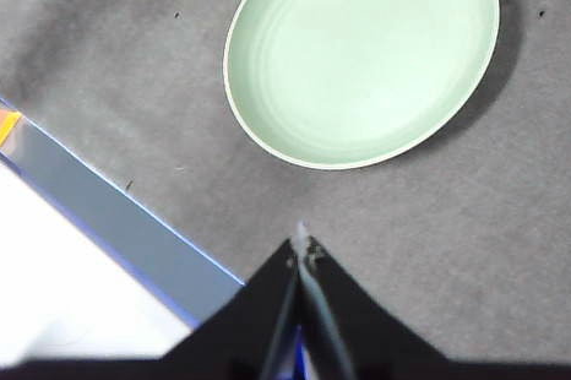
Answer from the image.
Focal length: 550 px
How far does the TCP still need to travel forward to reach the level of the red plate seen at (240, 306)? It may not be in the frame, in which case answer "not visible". not visible
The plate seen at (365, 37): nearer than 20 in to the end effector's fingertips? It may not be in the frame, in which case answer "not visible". yes
